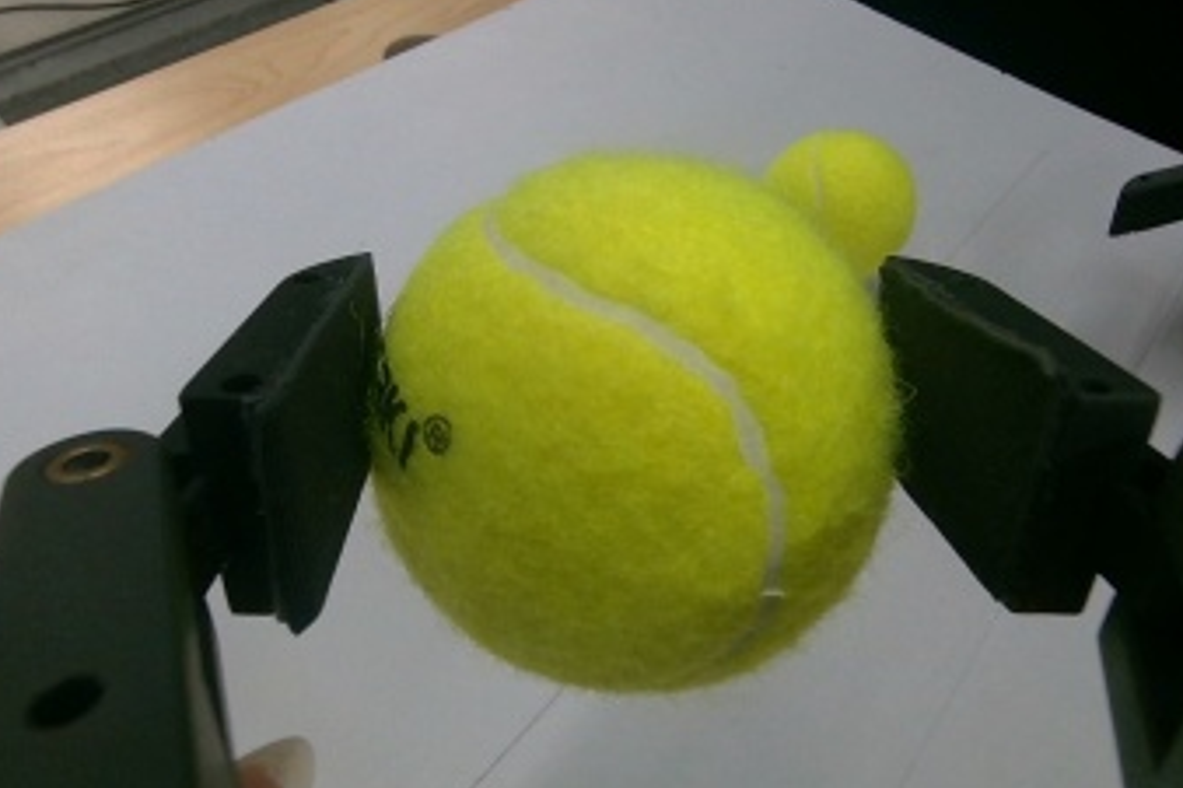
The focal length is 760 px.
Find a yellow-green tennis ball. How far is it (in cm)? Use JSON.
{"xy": [635, 425], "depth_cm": 8.1}
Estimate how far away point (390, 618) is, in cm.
23.9
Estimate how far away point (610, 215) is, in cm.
8.8
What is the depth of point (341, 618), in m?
0.237
